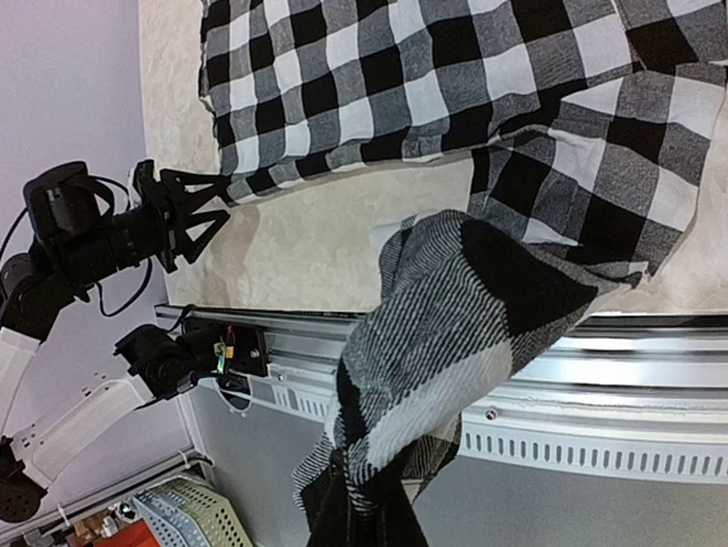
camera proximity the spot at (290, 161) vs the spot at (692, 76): the spot at (692, 76)
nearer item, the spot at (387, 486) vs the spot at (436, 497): the spot at (387, 486)
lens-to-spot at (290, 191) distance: 464 mm
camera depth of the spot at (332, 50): 384 mm
